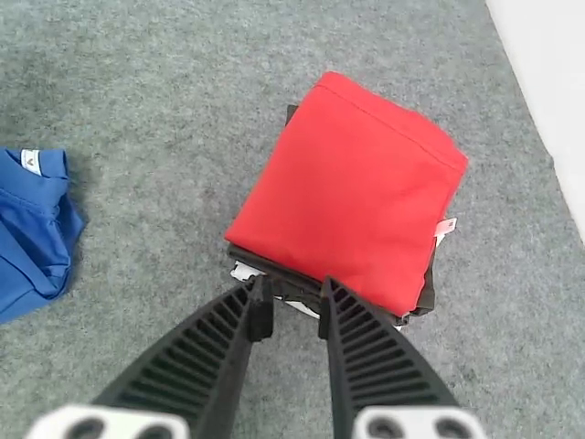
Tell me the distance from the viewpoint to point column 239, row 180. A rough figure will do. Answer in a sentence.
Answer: Point column 239, row 180 has a depth from the camera of 34 cm.
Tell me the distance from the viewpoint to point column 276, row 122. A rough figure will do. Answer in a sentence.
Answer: Point column 276, row 122 has a depth from the camera of 37 cm.
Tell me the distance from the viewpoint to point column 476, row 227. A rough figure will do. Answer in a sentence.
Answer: Point column 476, row 227 has a depth from the camera of 40 cm.
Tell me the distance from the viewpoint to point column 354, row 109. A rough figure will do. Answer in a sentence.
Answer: Point column 354, row 109 has a depth from the camera of 33 cm.
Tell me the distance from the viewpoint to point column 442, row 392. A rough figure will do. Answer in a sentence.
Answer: Point column 442, row 392 has a depth from the camera of 8 cm.
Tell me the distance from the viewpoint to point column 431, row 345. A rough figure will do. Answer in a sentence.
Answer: Point column 431, row 345 has a depth from the camera of 35 cm.
